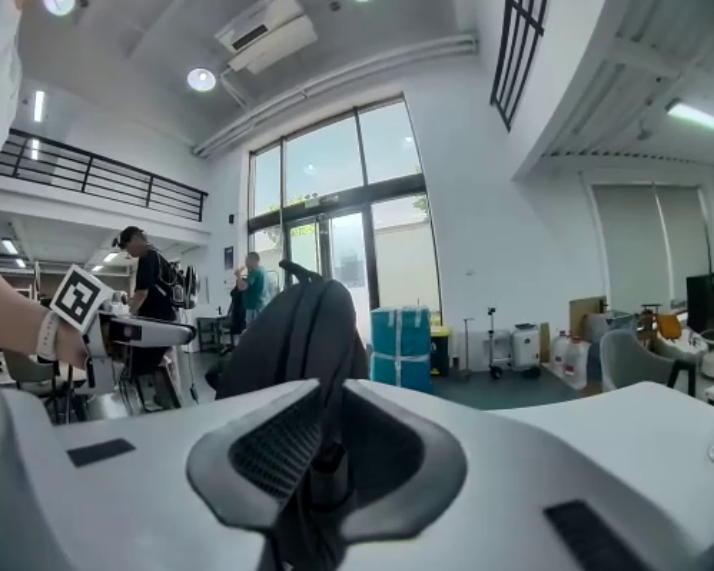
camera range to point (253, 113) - 116 inches
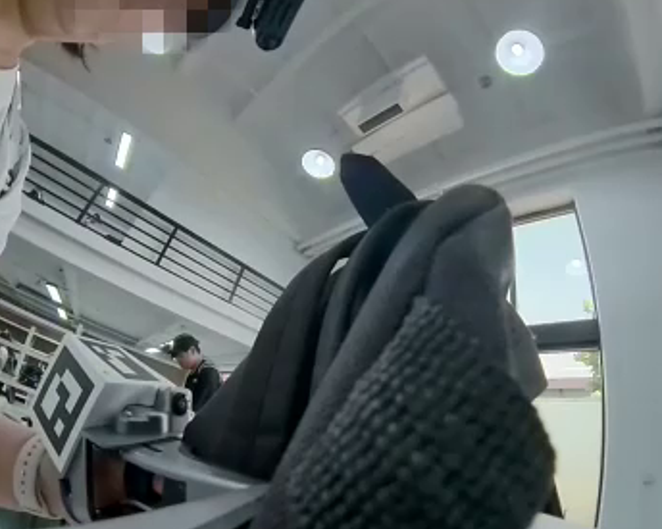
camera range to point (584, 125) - 112 inches
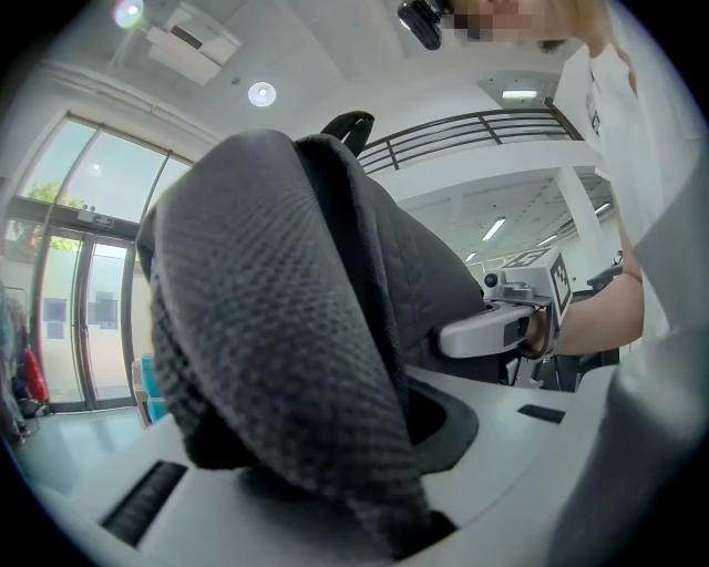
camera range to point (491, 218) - 99 inches
